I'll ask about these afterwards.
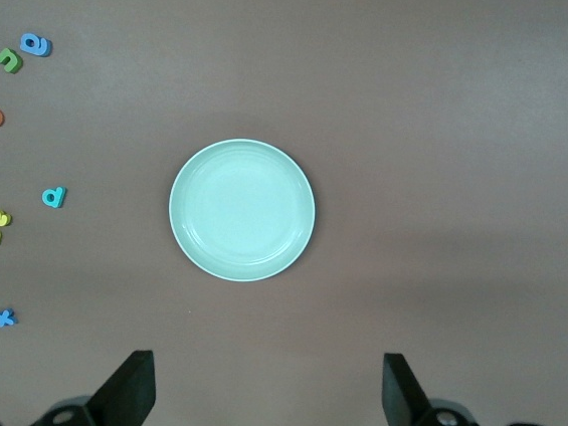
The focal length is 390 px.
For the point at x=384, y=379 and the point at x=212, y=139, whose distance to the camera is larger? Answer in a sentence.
Given the point at x=384, y=379 and the point at x=212, y=139, the farther one from the lens is the point at x=212, y=139.
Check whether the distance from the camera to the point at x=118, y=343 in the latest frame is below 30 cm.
No
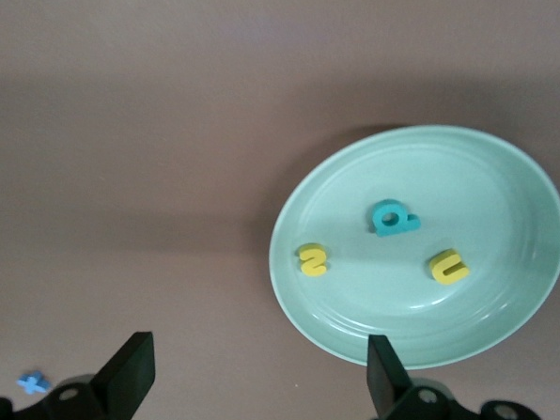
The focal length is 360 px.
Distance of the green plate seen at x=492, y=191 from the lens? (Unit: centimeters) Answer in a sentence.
The green plate seen at x=492, y=191 sits 24.2 cm from the camera.
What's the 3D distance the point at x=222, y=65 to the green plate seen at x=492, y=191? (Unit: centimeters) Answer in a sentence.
The point at x=222, y=65 and the green plate seen at x=492, y=191 sit about 19.9 cm from each other.
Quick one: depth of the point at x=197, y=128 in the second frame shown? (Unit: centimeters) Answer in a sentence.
The point at x=197, y=128 in the second frame shown has a depth from the camera of 25.5 cm.
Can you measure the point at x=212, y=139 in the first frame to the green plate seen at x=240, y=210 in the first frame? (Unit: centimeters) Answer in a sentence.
The green plate seen at x=240, y=210 in the first frame lies at a distance from the point at x=212, y=139 in the first frame of about 10.7 cm.
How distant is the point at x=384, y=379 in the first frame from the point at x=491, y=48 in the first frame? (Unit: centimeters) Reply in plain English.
Straight-line distance, the point at x=491, y=48 in the first frame to the point at x=384, y=379 in the first frame: 52.2 cm.
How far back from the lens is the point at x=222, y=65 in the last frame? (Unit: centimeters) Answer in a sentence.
The estimated depth of the point at x=222, y=65 in the last frame from the camera is 23.6 cm.
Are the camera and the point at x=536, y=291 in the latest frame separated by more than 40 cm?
No
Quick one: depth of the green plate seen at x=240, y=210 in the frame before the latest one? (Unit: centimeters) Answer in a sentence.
The green plate seen at x=240, y=210 in the frame before the latest one has a depth from the camera of 55.6 cm.
